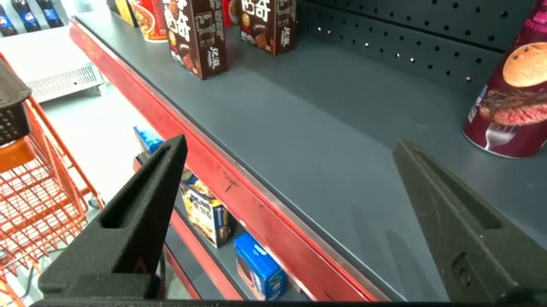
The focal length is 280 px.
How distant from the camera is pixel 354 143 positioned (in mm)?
289

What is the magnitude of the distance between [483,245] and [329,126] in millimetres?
245

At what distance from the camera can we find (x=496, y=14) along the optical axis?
30.2 cm

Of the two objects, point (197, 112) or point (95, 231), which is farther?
point (197, 112)

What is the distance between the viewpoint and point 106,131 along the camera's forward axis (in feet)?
5.30

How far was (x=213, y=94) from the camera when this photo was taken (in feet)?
1.18

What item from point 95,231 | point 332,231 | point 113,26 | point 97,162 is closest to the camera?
point 95,231

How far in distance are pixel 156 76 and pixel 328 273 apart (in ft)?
1.11

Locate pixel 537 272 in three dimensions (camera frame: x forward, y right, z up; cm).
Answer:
(6.4, 6.3, -2.8)

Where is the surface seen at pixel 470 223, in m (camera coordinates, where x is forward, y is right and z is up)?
(0.078, 0.057, -0.020)

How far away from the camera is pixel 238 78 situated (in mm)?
390

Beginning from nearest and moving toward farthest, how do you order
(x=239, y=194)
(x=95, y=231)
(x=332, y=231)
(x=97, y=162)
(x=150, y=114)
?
(x=95, y=231) → (x=332, y=231) → (x=239, y=194) → (x=150, y=114) → (x=97, y=162)

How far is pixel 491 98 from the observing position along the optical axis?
0.844 feet

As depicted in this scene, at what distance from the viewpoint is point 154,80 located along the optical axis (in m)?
0.39

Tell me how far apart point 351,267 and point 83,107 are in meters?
2.03

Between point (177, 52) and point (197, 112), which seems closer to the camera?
point (197, 112)

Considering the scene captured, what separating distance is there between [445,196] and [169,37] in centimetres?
41.2

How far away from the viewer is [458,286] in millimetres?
81

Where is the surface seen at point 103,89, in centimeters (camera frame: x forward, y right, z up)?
(187.9, -111.7, 41.8)

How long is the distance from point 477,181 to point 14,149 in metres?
0.64

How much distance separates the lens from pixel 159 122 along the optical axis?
0.37 m

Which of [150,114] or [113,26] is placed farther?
[113,26]

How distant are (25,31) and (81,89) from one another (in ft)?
1.41
